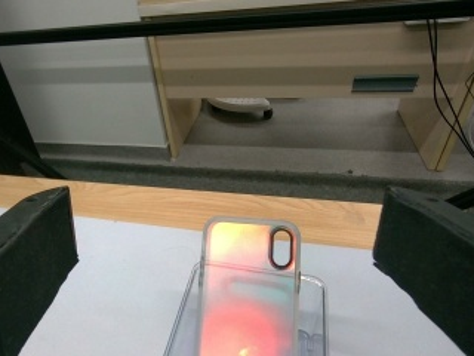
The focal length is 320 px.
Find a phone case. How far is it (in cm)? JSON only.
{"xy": [249, 282], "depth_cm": 24.2}
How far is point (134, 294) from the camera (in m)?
0.328
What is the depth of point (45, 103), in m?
1.657
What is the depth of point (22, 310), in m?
0.070
